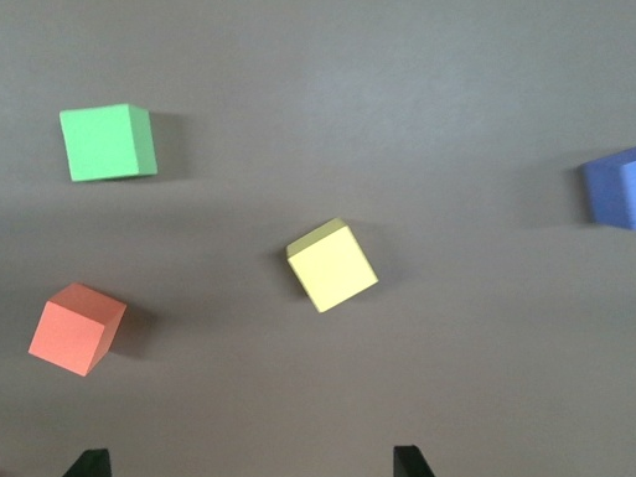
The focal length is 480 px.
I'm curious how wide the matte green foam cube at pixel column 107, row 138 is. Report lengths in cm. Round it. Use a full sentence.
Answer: The matte green foam cube at pixel column 107, row 138 is roughly 7 centimetres across.
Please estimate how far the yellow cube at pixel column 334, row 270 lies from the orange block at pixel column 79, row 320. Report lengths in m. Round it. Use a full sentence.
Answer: Measured in 3D, the distance from the yellow cube at pixel column 334, row 270 to the orange block at pixel column 79, row 320 is 0.24 metres.
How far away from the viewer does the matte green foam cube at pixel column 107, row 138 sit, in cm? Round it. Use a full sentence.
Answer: Measured from the camera, the matte green foam cube at pixel column 107, row 138 is 41 centimetres away.
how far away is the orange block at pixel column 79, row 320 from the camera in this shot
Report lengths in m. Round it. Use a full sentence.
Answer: Along the camera's viewing axis, the orange block at pixel column 79, row 320 is 0.45 metres out.
